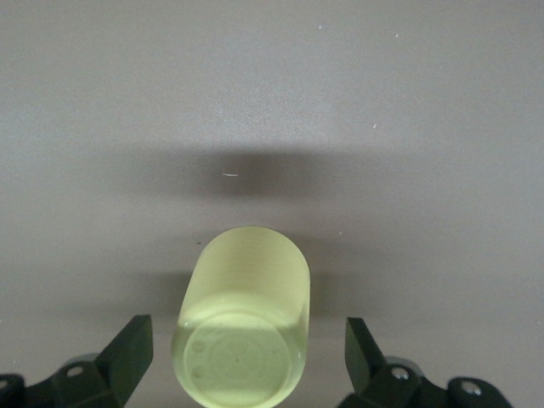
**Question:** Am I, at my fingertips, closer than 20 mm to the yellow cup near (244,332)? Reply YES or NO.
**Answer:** NO.

